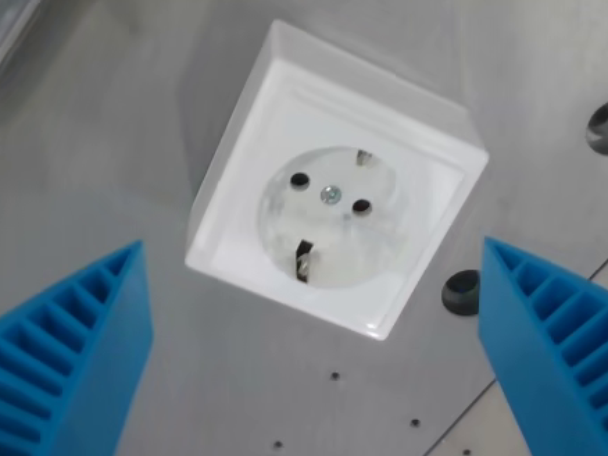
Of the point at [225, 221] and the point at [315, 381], the point at [315, 381] is lower.
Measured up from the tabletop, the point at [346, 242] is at 3.8 cm.
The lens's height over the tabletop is 25.0 cm.
